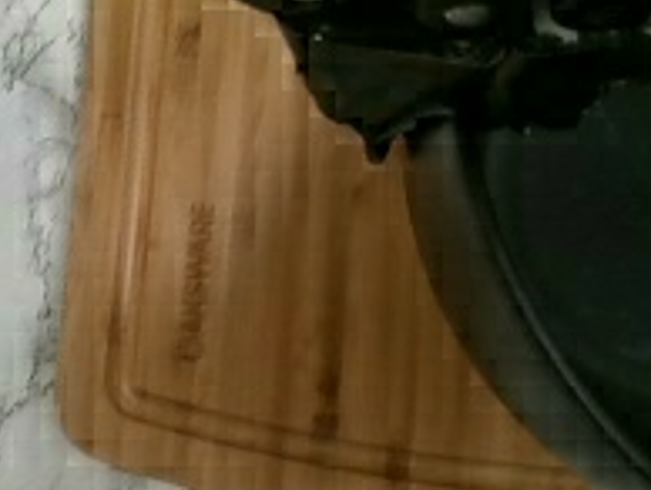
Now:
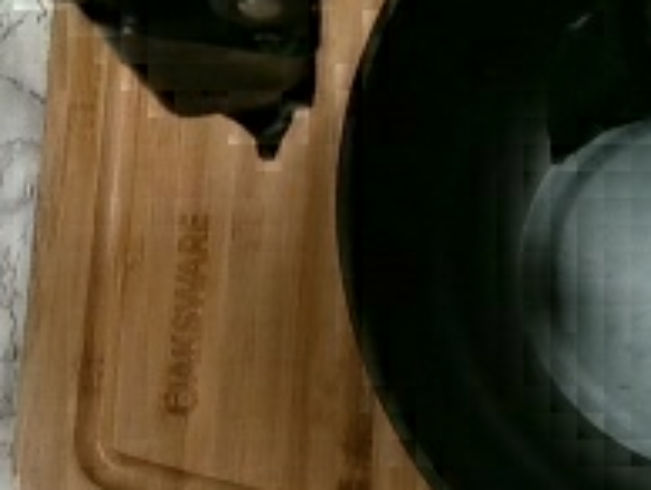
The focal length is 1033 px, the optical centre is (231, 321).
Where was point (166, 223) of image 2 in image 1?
[179, 210]
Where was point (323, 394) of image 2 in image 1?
[302, 346]
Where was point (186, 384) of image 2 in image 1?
[195, 337]
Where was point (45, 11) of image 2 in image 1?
[74, 34]
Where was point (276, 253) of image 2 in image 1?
[267, 236]
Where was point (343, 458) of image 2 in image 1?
[318, 396]
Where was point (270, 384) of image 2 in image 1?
[260, 338]
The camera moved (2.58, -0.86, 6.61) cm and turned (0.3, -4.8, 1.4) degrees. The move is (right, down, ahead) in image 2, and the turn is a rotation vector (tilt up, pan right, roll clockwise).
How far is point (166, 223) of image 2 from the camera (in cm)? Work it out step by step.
In image 1: (179, 210)
Lens distortion: small
With the camera's turn undone = (179, 210) rotated by (-0.3, 4.8, -1.4) degrees = (263, 216)
Disparity in x = 263 - 166 = 97 px
Pixels from centre = 263 - 231 = 32 px
Depth = (focal length * move right - pixels from centre * move ahead) / disparity = (1033 * 2.58 - 32 * 6.61) / 97 = (2665.14 - 211.52) / 97 = 2453.62 / 97 = 25.3 cm
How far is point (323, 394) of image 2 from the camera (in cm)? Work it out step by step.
In image 1: (302, 346)
Lens distortion: small
With the camera's turn undone = (302, 346) rotated by (-0.3, 4.8, -1.4) degrees = (390, 349)
Disparity in x = 390 - 323 = 67 px
Pixels from centre = 390 - 231 = 159 px
Depth = (focal length * move right - pixels from centre * move ahead) / disparity = (1033 * 2.58 - 159 * 6.61) / 67 = (2665.14 - 1050.99) / 67 = 1614.15 / 67 = 24.1 cm
